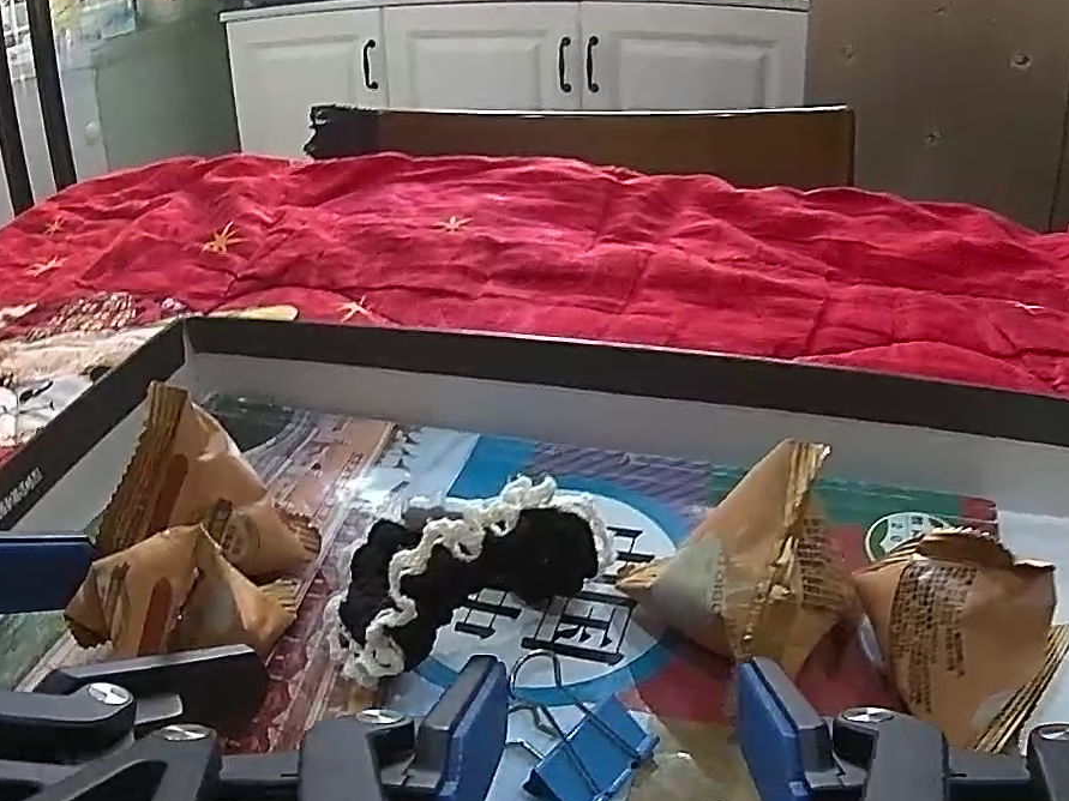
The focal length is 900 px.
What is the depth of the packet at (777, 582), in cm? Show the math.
Actual size ≈ 3.7 cm
Edges: (714, 506), (823, 638)
Size in pixels = √((823 − 714)² + (638 − 506)²) = 171 px
Depth = focal length × actual size / size in pixels = 900 × 3.7 / 171 = 19.5 cm
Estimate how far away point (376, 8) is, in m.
1.68
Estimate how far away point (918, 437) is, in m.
0.25
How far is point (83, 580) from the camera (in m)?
0.18
